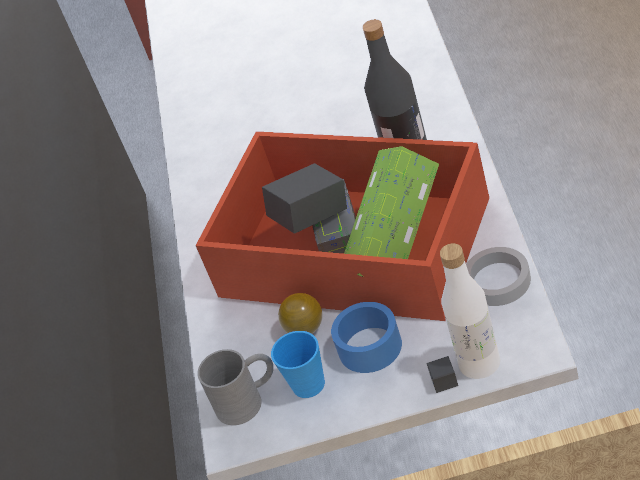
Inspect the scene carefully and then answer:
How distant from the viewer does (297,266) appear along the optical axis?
2054 millimetres

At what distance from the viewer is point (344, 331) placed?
6.673 ft

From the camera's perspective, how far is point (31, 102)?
281.7 centimetres

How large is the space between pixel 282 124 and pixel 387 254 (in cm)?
50.0

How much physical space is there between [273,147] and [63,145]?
2.902 ft

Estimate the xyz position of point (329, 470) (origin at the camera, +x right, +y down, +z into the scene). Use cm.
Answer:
(2.1, 51.3, 305.8)

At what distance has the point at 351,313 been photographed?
2029mm

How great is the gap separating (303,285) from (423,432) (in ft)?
3.541

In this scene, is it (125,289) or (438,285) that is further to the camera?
(125,289)

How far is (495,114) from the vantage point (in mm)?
3760

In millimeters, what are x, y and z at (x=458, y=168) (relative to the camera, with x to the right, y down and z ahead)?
(217, -112, 2150)

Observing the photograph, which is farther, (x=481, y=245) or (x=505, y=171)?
(x=505, y=171)

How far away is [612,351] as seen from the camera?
3.097m

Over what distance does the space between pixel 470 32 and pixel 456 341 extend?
228.7 cm

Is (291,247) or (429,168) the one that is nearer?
(429,168)

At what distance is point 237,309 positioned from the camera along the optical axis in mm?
2154

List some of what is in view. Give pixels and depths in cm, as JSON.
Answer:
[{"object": "bottle", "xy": [390, 90], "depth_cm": 212.4}, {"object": "block", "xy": [442, 374], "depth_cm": 192.0}]

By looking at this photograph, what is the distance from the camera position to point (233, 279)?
213.3 cm
